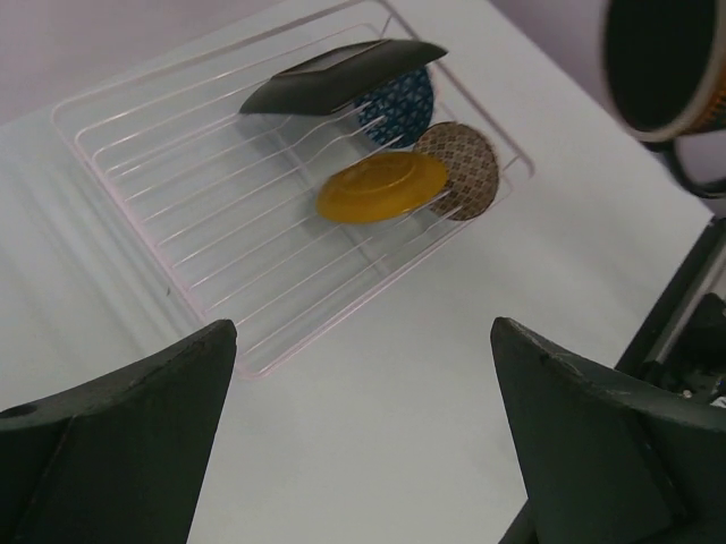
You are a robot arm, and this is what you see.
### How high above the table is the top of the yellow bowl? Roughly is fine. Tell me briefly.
Its top is 114 mm up.

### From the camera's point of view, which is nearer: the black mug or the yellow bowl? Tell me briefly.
It's the black mug.

